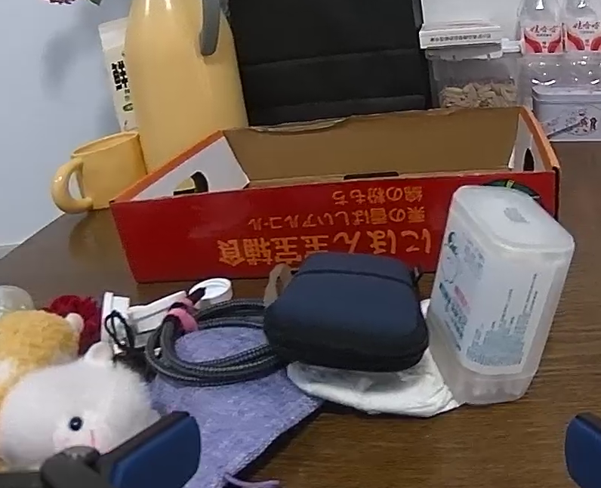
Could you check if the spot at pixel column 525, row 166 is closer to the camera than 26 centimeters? no
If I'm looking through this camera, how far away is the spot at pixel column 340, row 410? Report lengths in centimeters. ~26.5 centimeters
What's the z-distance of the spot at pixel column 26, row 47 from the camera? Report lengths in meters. ~0.972 meters
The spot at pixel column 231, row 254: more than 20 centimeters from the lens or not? yes
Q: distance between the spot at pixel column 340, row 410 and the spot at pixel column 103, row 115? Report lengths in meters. ~0.875 meters
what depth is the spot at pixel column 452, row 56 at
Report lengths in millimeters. ~636 millimeters
